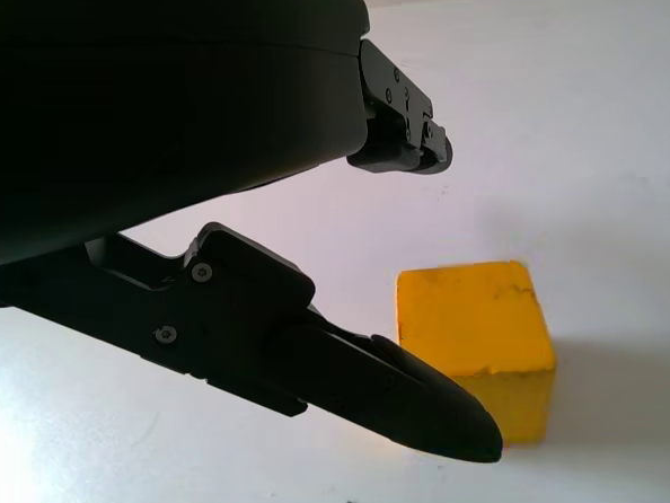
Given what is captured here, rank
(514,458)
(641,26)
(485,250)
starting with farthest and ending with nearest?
(641,26) > (485,250) > (514,458)

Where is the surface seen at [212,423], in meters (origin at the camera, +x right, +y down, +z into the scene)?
(-0.059, 0.082, 0.211)

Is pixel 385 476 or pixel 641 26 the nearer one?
pixel 385 476

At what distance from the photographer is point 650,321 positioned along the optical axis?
203 millimetres

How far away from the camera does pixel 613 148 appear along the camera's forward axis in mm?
291

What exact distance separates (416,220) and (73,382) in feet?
0.718

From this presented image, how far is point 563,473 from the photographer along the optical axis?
17.0 cm

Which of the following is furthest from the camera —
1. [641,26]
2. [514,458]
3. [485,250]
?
[641,26]

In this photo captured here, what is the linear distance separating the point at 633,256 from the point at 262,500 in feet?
0.709

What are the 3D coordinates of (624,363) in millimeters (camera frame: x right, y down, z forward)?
(126, 49, 193)

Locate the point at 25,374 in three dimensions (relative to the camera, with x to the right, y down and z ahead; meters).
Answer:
(-0.177, 0.070, 0.249)

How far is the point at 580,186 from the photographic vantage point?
0.274 m

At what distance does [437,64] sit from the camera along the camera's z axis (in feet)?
1.355

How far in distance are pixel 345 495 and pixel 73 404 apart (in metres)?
0.151

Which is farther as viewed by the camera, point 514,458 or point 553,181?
point 553,181

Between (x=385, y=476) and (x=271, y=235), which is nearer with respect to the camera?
(x=385, y=476)

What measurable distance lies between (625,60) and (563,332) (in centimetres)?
28.2

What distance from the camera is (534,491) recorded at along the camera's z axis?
16.8cm

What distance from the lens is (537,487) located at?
0.169 m

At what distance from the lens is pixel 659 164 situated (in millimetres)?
273

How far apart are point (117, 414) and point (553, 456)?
20.0 centimetres

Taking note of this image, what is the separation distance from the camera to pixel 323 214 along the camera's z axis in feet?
0.984

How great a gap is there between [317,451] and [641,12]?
1.563 ft
